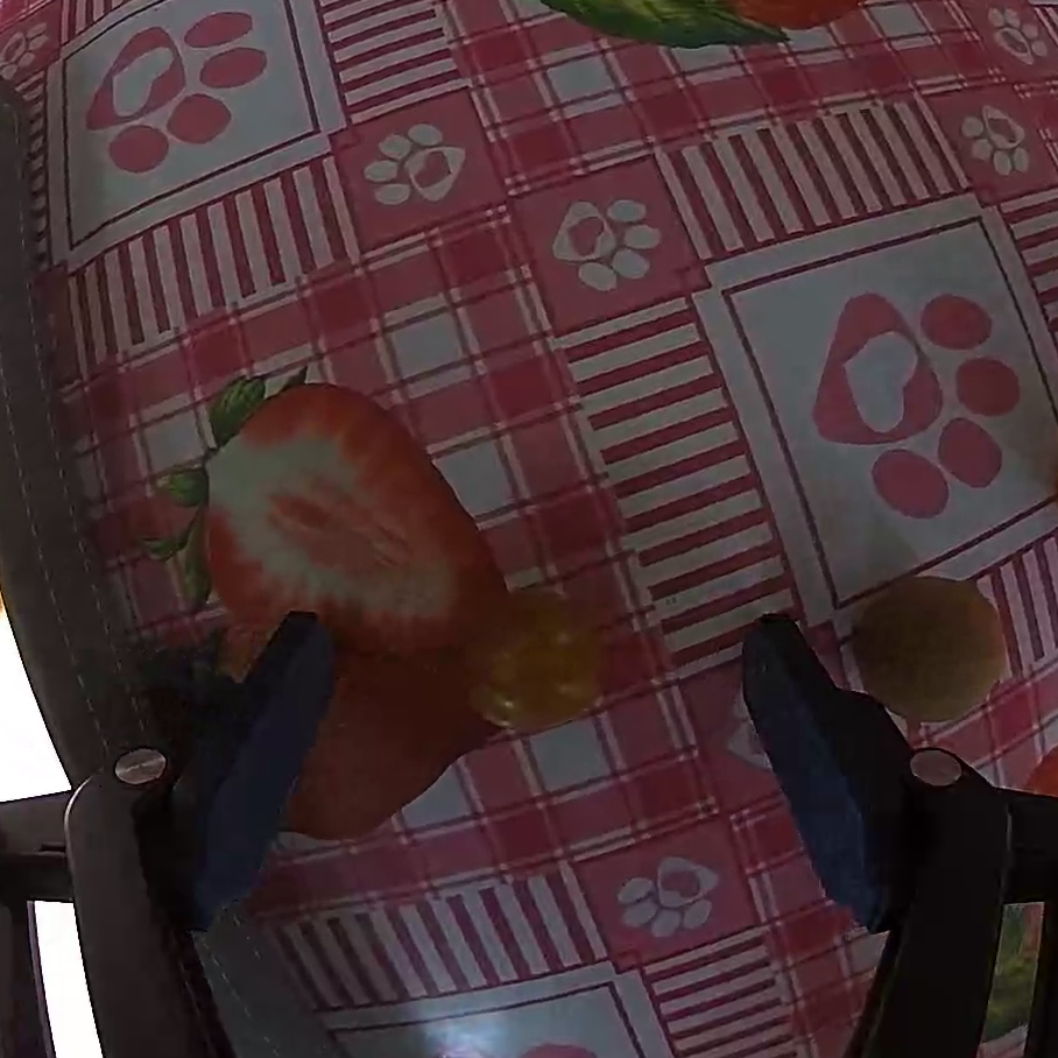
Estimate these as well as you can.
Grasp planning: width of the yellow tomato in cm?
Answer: 2.1
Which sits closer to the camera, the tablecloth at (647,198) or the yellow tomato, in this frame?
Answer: yellow tomato
